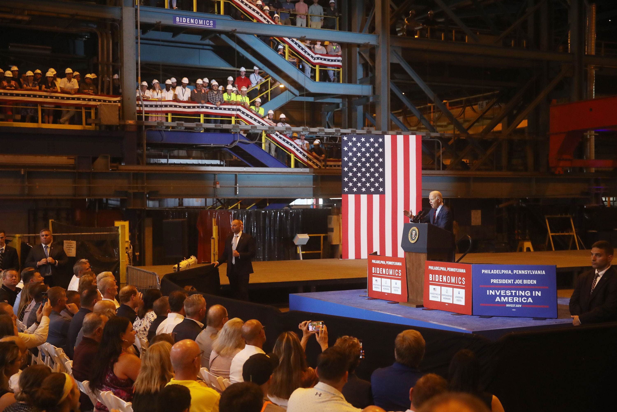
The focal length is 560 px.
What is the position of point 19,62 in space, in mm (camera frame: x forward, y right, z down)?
(23047, -11912, -5907)

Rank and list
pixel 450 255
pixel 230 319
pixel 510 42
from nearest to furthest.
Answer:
pixel 230 319, pixel 450 255, pixel 510 42

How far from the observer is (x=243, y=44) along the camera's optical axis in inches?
874

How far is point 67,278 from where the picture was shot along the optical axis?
12.7 m

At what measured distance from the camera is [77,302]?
732 centimetres

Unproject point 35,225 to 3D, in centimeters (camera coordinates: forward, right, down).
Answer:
(1808, -885, 63)

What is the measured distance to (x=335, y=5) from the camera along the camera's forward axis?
24.3 metres

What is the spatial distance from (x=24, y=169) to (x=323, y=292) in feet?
32.6

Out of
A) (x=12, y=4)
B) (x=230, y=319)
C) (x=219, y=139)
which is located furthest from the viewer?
(x=219, y=139)

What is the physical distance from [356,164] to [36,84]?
10.4 meters

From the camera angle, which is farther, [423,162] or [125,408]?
[423,162]

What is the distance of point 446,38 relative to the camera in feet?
87.4

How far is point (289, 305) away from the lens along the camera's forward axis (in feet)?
38.4

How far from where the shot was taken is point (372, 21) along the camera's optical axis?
83.0ft

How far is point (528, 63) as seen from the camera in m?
25.1

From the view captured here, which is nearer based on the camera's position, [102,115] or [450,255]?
[450,255]

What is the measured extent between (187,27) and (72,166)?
640 centimetres

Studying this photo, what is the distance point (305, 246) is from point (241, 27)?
28.2ft

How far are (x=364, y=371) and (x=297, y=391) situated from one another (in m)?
2.94

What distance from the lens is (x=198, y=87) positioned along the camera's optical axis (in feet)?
65.7

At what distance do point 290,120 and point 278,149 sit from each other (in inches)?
336

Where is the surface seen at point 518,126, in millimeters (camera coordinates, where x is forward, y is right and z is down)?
(33312, 12511, -4738)

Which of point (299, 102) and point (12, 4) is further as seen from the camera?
point (299, 102)
